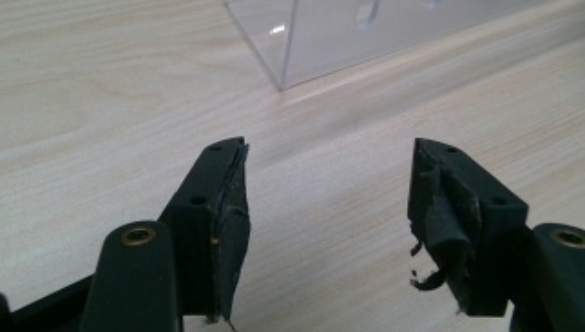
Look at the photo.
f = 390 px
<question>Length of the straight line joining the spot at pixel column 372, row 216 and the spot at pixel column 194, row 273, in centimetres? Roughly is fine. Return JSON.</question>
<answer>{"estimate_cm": 10}</answer>
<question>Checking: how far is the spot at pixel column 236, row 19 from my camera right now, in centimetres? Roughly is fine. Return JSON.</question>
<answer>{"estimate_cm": 20}</answer>
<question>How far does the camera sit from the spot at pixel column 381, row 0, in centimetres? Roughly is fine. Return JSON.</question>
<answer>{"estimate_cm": 16}</answer>
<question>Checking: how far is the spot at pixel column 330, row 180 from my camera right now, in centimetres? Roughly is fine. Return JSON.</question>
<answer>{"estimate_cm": 17}</answer>
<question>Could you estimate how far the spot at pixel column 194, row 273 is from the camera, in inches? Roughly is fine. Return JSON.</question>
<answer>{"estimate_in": 3}</answer>
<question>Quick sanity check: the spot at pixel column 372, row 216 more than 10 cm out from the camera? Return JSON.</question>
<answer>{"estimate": true}</answer>
